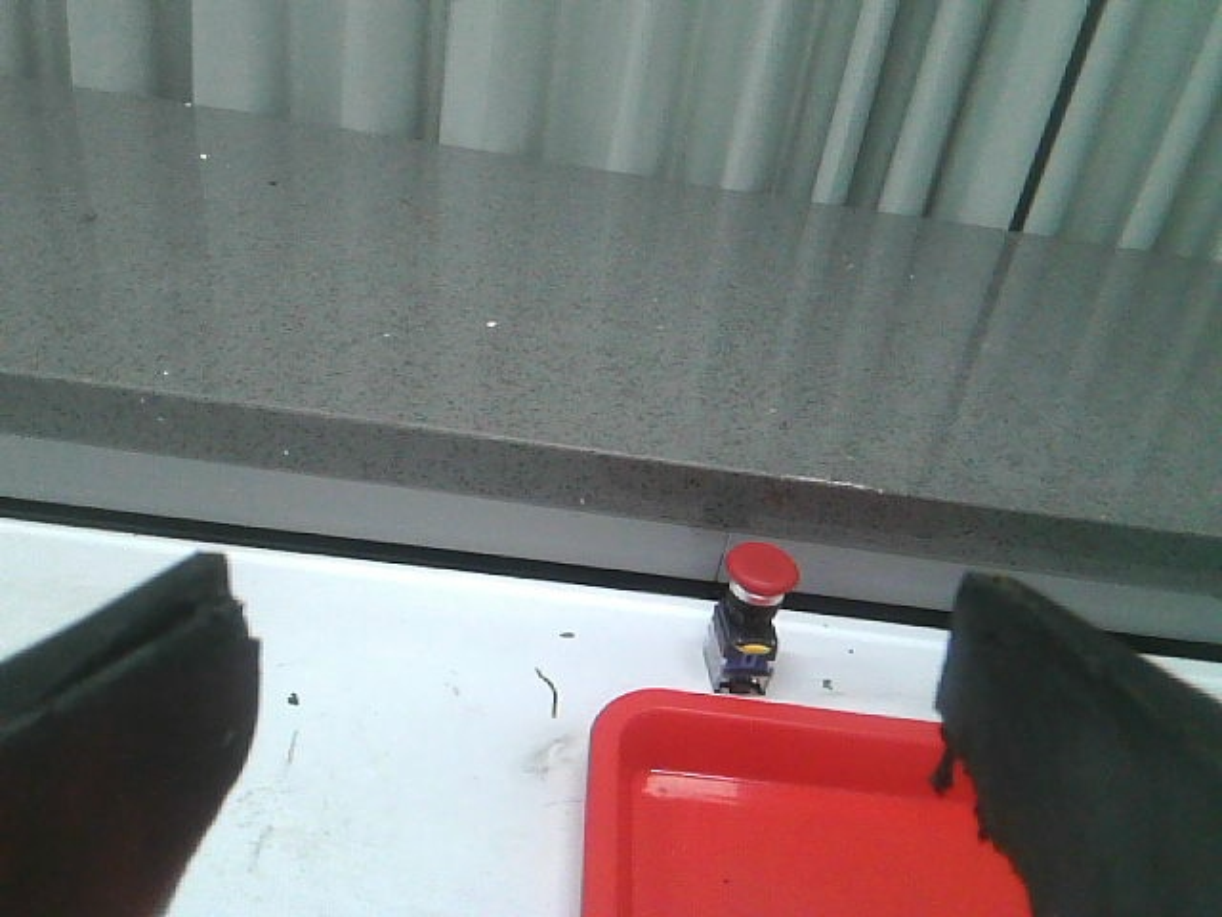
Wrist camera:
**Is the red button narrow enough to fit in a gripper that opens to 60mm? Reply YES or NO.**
YES

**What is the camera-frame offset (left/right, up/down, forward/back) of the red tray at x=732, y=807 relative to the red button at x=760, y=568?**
left by 21mm, down by 103mm and back by 46mm

